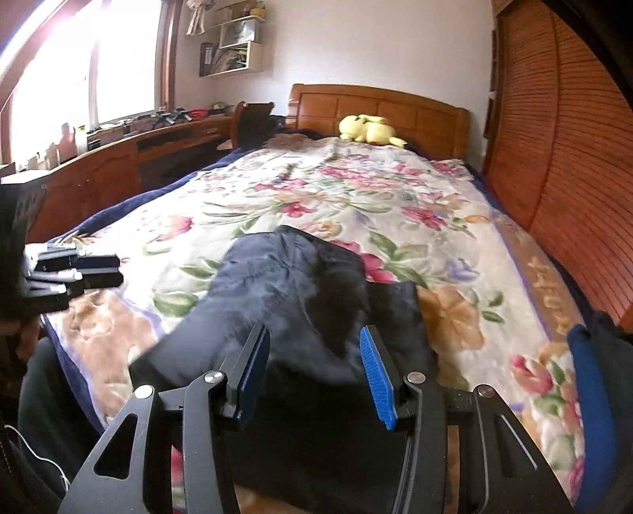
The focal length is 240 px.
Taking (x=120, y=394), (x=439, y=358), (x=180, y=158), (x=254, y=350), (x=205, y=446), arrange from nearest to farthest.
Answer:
(x=205, y=446)
(x=254, y=350)
(x=120, y=394)
(x=439, y=358)
(x=180, y=158)

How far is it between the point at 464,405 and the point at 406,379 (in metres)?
0.02

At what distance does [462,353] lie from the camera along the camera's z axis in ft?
1.07

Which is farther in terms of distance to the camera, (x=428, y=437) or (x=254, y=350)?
(x=254, y=350)

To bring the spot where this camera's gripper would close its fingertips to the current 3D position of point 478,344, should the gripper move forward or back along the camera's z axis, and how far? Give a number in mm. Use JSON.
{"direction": "forward", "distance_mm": 211}

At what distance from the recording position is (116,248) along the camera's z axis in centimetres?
53.2

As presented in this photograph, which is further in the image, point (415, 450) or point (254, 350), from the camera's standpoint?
point (254, 350)

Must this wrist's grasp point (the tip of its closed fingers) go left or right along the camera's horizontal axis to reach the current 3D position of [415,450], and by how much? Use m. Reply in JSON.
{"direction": "right", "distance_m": 0.025}

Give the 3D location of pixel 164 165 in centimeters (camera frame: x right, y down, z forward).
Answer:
(-98.9, -69.2, 129.2)

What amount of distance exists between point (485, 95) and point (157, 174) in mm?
2446

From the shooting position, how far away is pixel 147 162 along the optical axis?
1144 millimetres

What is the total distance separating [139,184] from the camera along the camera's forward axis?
3.719 feet

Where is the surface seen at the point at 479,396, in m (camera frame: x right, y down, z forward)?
(0.056, 0.043, 0.059)

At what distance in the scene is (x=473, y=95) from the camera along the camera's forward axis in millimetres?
1191

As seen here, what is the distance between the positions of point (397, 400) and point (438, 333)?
1.140ft

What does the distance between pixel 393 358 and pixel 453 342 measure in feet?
1.10

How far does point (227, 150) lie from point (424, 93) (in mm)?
1628

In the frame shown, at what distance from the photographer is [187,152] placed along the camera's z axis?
57.10 inches

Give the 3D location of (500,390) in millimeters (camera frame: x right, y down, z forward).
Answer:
(291, 188, 259)

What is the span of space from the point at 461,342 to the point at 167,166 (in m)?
1.76

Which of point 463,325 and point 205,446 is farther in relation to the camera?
point 463,325

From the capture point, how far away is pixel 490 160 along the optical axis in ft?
3.53

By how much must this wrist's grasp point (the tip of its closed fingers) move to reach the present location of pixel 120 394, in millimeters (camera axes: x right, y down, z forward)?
(-264, 134, 92)

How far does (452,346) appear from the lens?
0.34 meters

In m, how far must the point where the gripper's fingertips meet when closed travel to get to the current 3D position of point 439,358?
0.28

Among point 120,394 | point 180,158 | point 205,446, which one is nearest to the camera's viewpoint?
point 205,446

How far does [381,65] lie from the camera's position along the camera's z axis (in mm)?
1311
